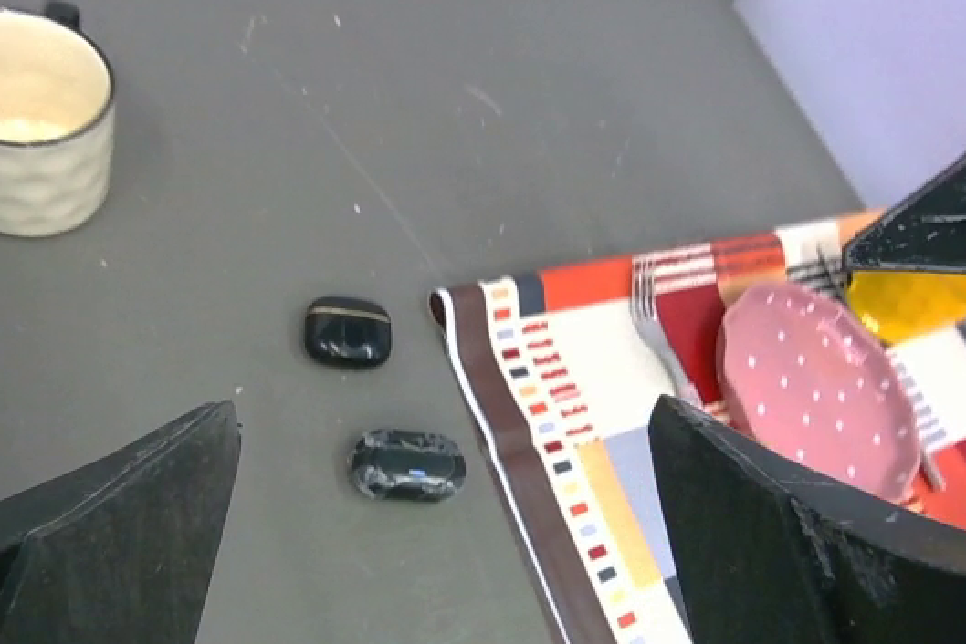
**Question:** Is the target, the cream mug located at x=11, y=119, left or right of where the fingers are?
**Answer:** From what I can see, left.

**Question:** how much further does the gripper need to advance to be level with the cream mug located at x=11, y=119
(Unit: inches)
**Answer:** Looks like 10.0 in.

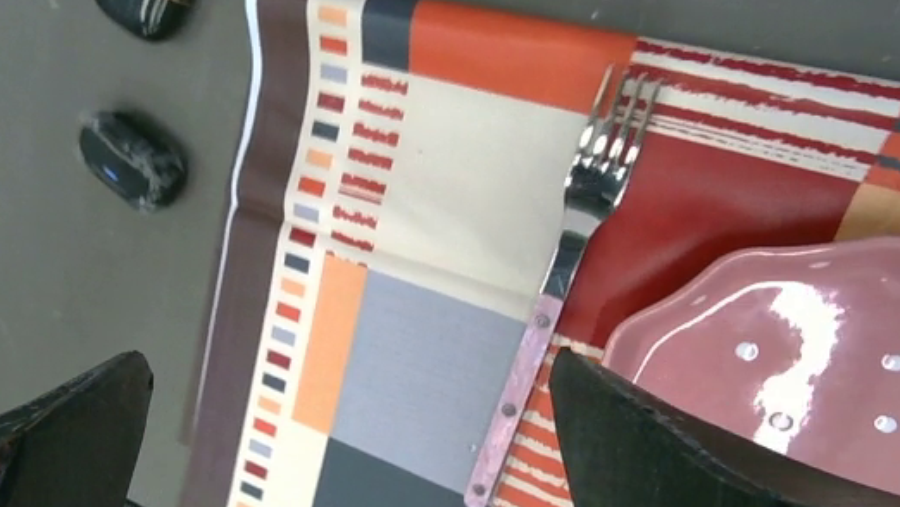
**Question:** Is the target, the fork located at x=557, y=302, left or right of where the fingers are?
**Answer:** From what I can see, right.

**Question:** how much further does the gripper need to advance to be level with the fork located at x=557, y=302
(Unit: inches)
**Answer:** Looks like 4.0 in.

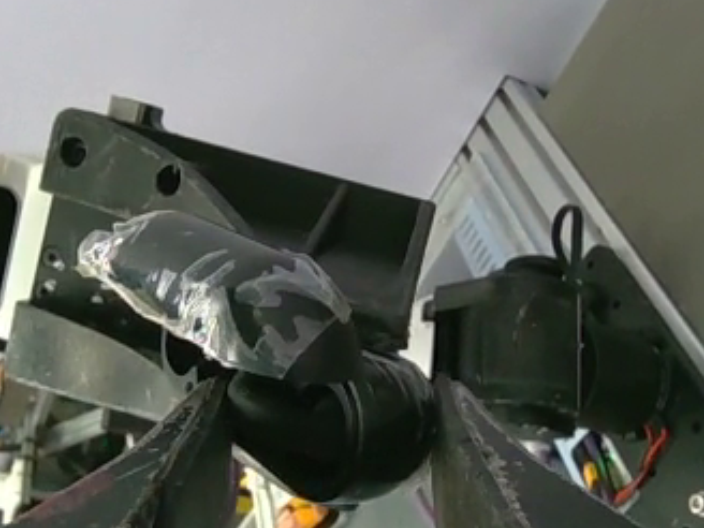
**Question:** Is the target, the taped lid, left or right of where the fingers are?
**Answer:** From what I can see, left.

